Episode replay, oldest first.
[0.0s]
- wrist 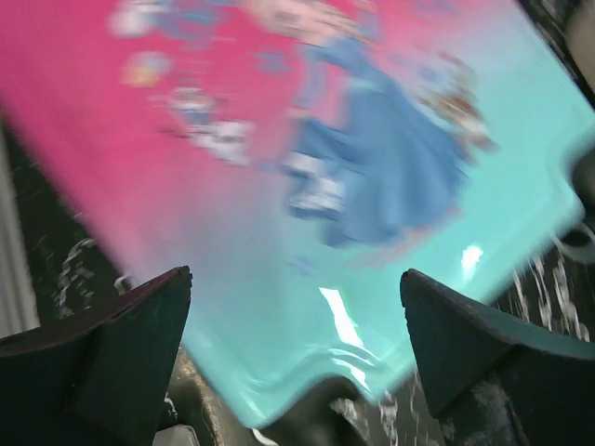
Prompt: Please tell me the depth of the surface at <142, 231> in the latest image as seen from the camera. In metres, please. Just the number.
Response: 0.224

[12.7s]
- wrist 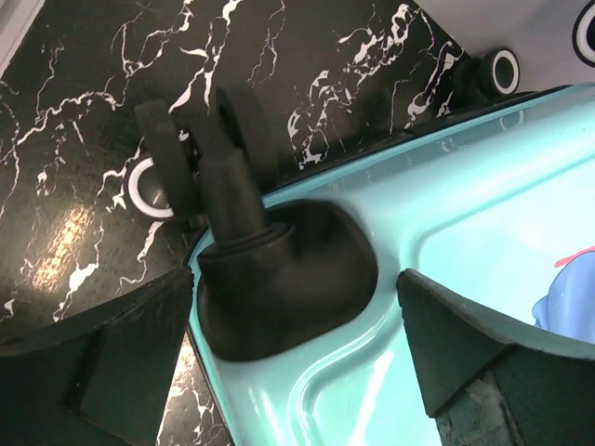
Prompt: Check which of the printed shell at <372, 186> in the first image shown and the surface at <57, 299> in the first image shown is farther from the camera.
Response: surface at <57, 299> in the first image shown

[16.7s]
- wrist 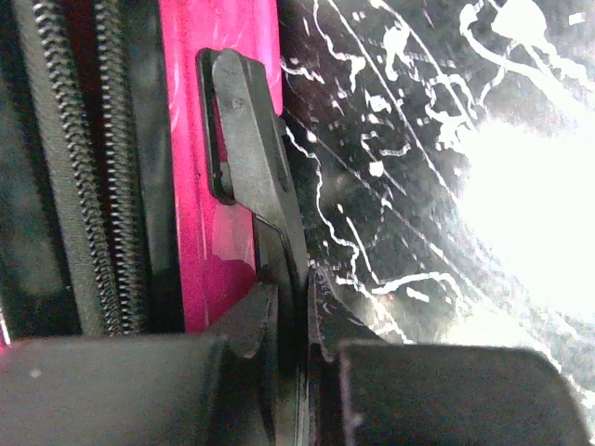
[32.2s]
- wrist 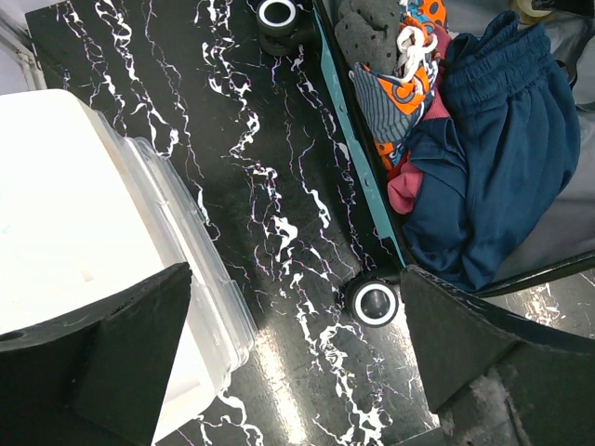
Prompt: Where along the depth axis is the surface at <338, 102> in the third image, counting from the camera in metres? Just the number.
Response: 0.174

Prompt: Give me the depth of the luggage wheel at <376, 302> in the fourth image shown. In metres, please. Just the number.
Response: 0.407

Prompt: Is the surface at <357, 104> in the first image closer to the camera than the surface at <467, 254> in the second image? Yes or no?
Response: no

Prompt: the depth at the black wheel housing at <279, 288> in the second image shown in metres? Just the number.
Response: 0.139

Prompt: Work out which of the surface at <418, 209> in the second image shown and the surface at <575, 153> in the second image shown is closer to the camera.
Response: surface at <418, 209> in the second image shown

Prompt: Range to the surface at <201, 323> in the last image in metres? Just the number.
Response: 0.263

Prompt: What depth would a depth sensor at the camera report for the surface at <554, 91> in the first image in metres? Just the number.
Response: 0.306

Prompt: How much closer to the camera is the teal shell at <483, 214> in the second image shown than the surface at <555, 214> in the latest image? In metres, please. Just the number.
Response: 0.263

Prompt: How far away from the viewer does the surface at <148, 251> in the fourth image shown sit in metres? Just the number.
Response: 0.237

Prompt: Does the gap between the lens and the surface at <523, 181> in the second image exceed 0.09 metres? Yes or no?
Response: yes

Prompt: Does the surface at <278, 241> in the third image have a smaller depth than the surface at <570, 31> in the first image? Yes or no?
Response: yes

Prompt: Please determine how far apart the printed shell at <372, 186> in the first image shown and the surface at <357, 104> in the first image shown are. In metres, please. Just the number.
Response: 0.061

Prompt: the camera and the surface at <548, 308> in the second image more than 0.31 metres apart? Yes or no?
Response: no

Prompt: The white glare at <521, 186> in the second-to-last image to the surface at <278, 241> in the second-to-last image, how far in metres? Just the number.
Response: 0.109

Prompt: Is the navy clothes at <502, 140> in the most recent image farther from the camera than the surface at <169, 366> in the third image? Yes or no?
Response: yes

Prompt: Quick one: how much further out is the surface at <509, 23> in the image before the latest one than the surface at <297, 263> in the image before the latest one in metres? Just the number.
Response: 0.020

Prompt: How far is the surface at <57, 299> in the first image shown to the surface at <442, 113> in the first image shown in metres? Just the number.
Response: 0.453

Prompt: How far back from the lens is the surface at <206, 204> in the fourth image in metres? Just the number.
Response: 0.468

